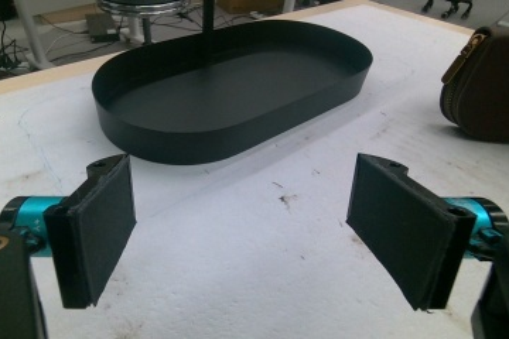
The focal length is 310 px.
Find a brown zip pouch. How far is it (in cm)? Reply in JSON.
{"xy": [478, 79], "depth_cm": 24.5}
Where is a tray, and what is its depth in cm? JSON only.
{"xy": [201, 93], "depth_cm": 30.4}
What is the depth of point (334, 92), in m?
0.279
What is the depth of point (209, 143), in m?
0.219
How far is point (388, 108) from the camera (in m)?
0.303
